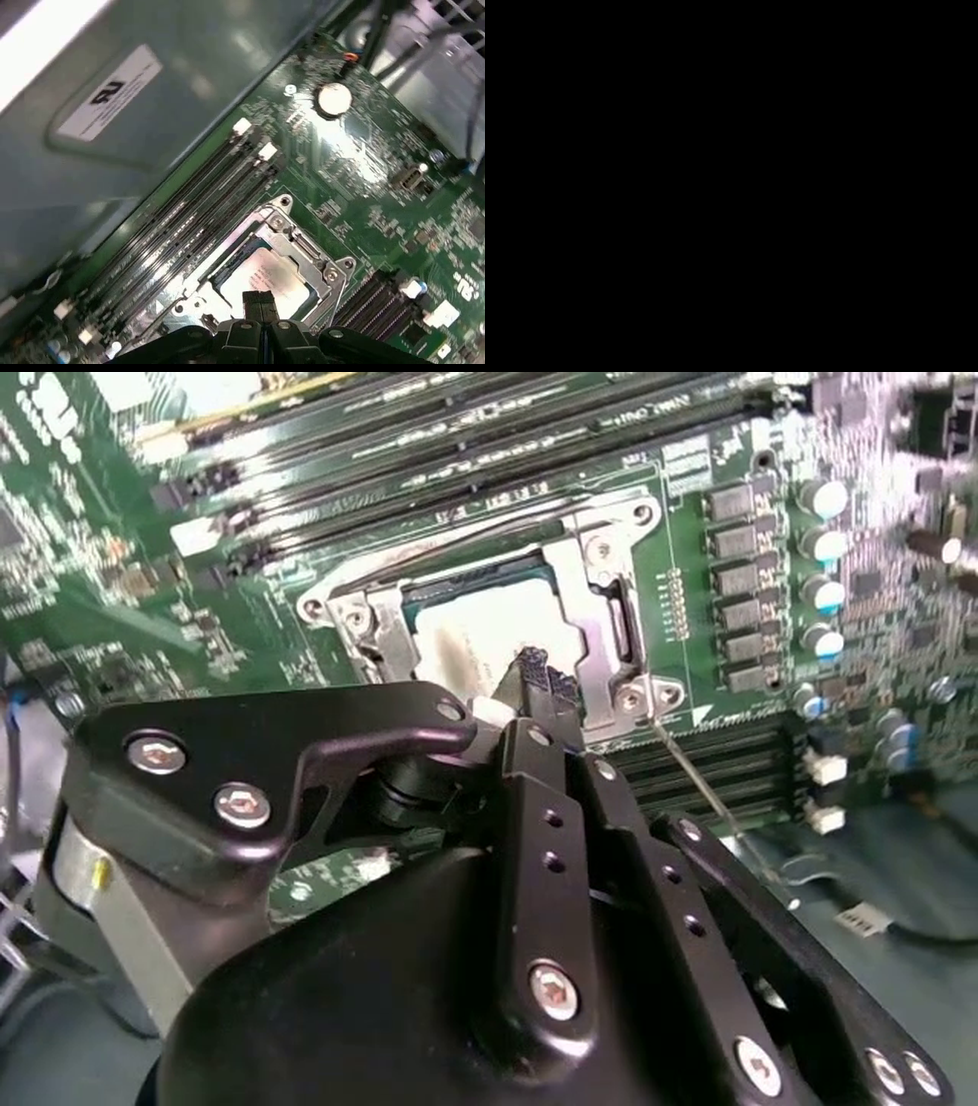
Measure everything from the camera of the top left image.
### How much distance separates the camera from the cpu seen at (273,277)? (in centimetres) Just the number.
17.9

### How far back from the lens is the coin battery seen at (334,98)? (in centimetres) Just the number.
18.3

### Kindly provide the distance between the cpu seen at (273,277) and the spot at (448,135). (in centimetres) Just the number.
15.1

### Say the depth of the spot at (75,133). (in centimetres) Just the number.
7.8

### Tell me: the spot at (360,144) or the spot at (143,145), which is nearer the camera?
spot at (143,145)

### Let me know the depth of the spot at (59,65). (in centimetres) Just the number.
5.7

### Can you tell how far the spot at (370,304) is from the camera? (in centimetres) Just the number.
18.3

